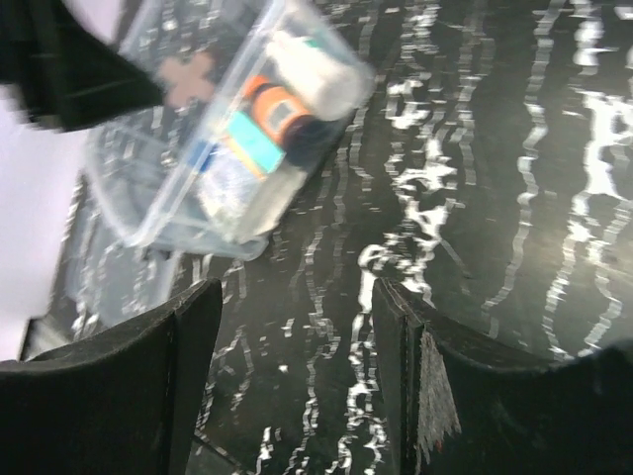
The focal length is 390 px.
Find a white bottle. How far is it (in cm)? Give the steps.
Location: (330, 88)
Edge pixels: (293, 91), (330, 56)
Apparent span = √((330 − 293)² + (91 − 56)²) = 51 px
True span ≈ 4.1 cm
Depth = focal length × true span ÷ apparent span = 390 × 4.1 ÷ 51 = 31.4 cm
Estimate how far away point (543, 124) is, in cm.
24.2
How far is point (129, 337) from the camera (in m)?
0.086
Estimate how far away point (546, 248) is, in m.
0.231
